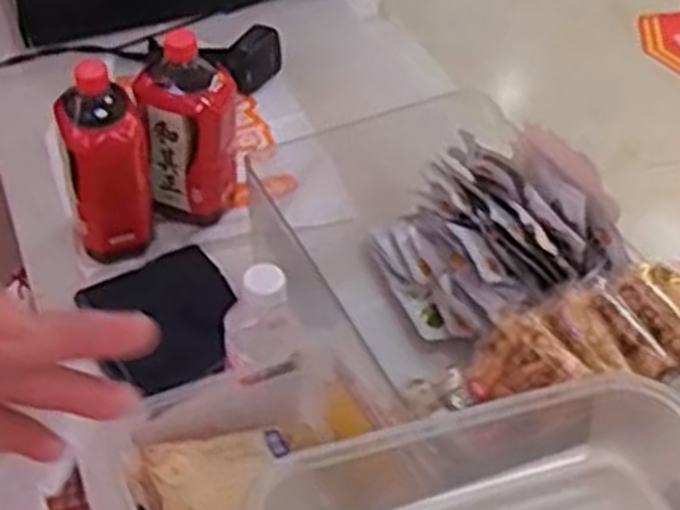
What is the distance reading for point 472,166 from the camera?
897 mm

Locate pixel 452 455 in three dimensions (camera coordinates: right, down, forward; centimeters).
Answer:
(7.5, 13.7, 68.0)

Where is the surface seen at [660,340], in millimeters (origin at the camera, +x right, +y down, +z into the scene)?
(228, 61, 739)

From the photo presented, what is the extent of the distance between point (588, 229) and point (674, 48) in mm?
1619

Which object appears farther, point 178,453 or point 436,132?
point 436,132

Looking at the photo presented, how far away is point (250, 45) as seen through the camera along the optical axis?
104.1 cm

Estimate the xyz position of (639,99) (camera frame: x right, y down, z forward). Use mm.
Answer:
(662, -351, 2260)

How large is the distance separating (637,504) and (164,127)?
501mm

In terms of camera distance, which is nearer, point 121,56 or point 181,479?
point 181,479

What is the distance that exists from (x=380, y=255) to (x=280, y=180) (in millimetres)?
148

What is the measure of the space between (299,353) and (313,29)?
0.599m

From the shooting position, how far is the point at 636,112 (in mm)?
2251

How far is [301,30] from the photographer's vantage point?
121.8 centimetres

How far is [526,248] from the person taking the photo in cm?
84.6

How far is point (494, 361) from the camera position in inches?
28.87

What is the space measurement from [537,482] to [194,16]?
0.764 metres

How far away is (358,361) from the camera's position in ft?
2.535

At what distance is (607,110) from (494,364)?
167.7 centimetres

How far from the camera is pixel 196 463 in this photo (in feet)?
2.303

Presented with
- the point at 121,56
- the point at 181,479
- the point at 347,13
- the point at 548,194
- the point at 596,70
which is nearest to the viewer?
the point at 181,479

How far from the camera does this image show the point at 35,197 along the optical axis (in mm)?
1106

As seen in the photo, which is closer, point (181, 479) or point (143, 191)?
point (181, 479)

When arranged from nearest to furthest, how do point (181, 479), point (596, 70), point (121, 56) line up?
point (181, 479) → point (121, 56) → point (596, 70)
